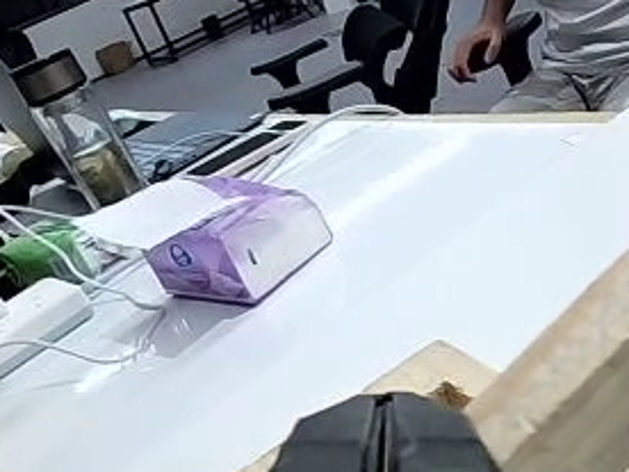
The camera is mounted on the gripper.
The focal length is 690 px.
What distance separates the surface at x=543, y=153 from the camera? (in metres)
0.457m
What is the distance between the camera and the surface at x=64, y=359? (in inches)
18.1in
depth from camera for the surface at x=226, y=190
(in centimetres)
49.9cm
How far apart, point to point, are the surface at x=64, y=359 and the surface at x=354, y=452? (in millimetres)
423mm
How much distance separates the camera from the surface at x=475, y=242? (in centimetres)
39.0cm
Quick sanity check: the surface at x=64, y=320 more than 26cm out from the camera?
Yes
